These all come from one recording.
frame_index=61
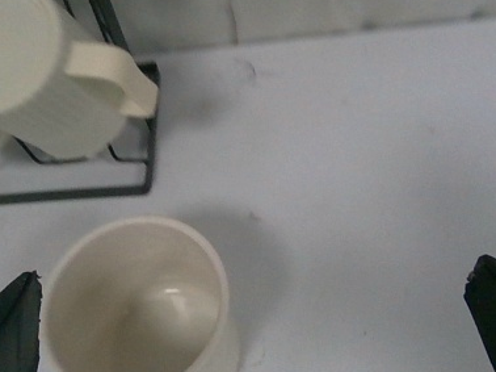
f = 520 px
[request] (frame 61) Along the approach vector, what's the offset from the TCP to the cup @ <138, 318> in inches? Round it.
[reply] 6 inches
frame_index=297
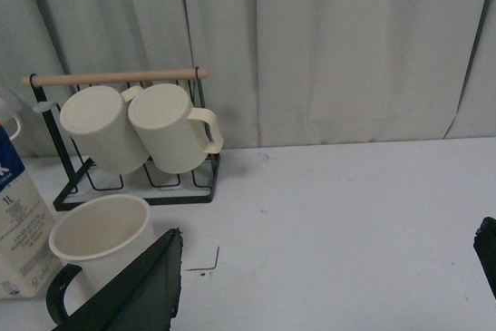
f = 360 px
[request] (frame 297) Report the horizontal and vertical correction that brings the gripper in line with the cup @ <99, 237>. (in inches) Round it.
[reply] left: 8 inches; down: 8 inches
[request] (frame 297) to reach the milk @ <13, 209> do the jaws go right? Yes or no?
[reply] no
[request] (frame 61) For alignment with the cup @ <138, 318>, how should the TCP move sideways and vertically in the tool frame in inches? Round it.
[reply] left: 2 inches; down: 7 inches
